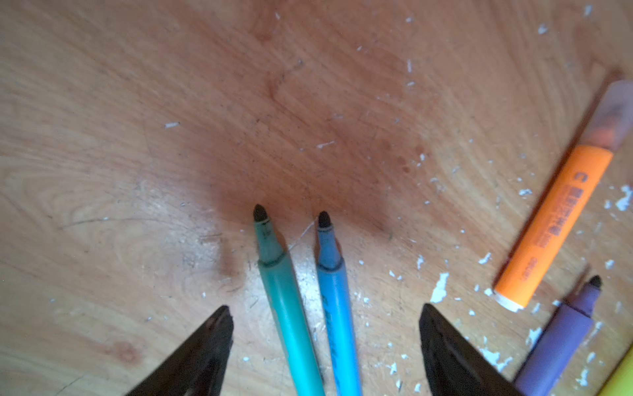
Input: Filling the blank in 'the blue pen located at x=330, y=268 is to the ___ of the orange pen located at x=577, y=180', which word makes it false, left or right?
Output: Right.
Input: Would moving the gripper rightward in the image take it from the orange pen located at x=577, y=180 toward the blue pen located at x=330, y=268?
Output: No.
